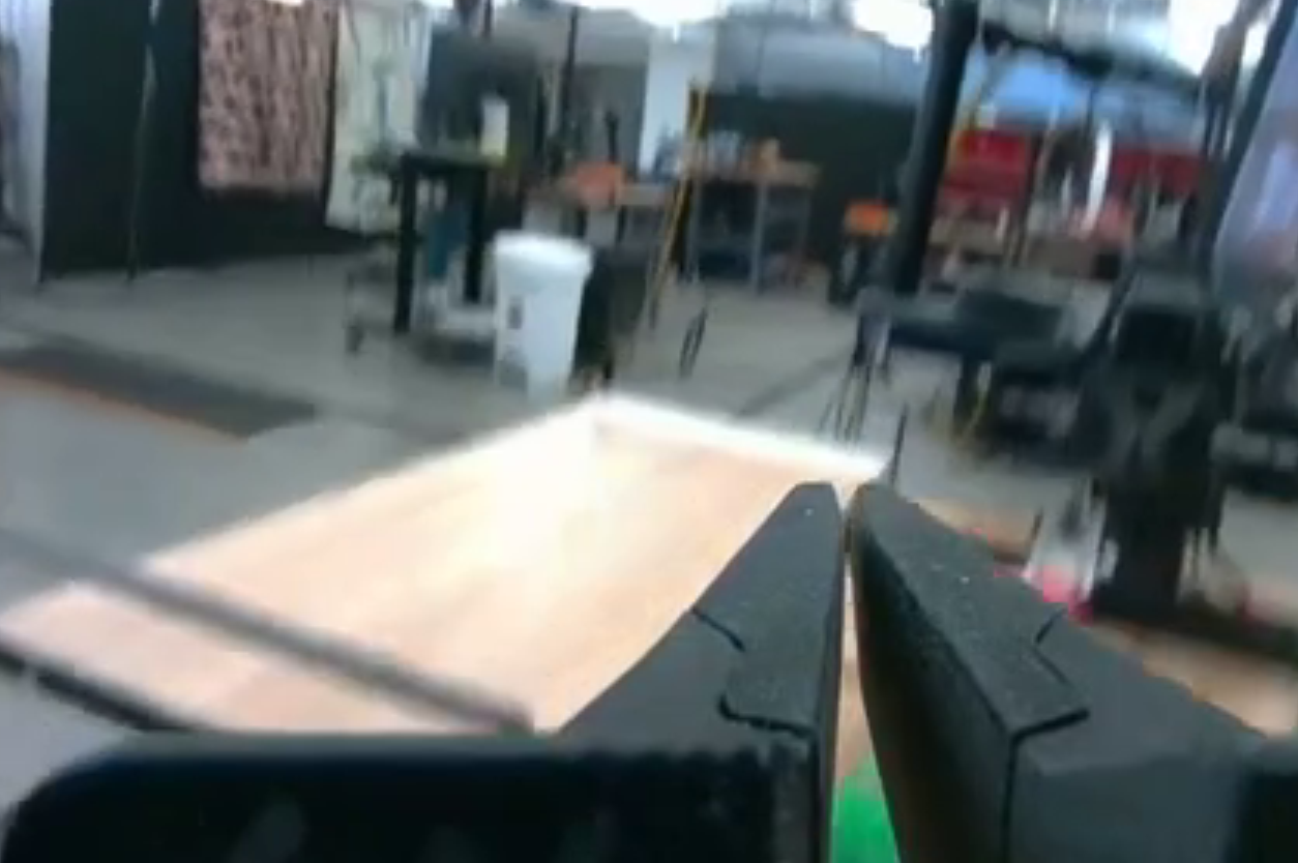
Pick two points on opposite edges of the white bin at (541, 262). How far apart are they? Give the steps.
Physical size ≈ 35.1 cm
Edge pixels: (498, 313), (579, 313)
Apparent size = 579 - 498 = 81 px
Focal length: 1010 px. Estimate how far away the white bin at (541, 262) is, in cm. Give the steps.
Distance = focal length · physical size / apparent size = 1010 · 35.1 / 81 = 437.7 cm
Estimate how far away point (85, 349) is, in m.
4.00
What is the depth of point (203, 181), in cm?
540.6
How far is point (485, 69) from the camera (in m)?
4.40
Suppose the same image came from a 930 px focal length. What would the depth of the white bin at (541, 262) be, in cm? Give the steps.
Distance = focal length · physical size / apparent size = 930 · 35.1 / 81 = 403.0 cm
